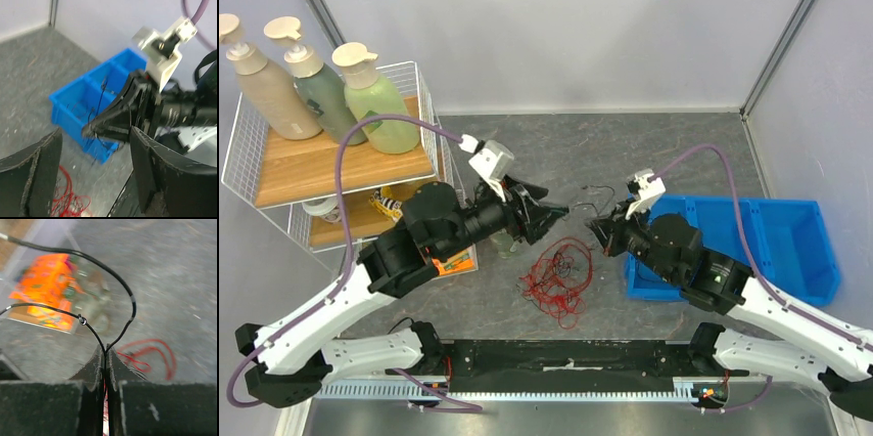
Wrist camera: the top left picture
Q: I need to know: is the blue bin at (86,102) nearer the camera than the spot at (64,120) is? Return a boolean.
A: False
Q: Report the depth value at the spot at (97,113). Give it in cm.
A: 63.0 centimeters
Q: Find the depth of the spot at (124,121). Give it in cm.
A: 25.2 centimeters
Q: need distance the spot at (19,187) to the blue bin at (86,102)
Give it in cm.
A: 57.1 centimeters
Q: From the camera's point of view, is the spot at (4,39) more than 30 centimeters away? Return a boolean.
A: True
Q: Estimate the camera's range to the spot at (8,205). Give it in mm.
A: 60 millimeters
